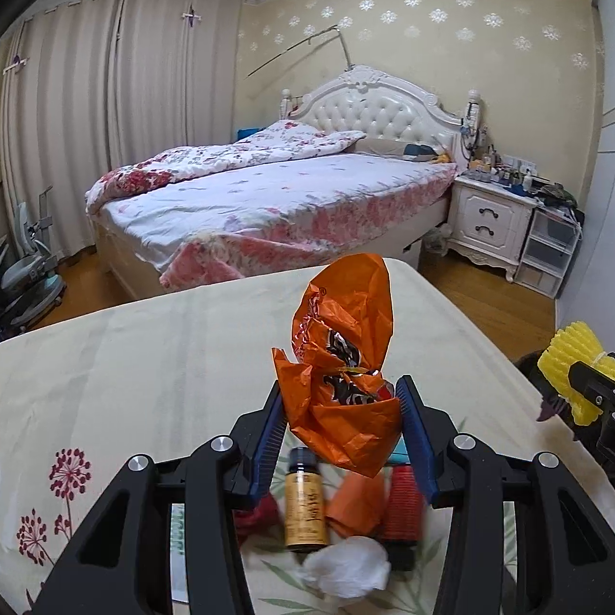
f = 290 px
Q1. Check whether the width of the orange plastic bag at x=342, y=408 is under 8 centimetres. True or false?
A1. true

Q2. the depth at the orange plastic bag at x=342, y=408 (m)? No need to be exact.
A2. 0.10 metres.

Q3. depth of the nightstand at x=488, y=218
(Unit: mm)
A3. 1580 millimetres.

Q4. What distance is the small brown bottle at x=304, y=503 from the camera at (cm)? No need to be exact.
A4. Roughly 15 centimetres from the viewpoint.

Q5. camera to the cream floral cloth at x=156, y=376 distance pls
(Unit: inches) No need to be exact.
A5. Its depth is about 9 inches.

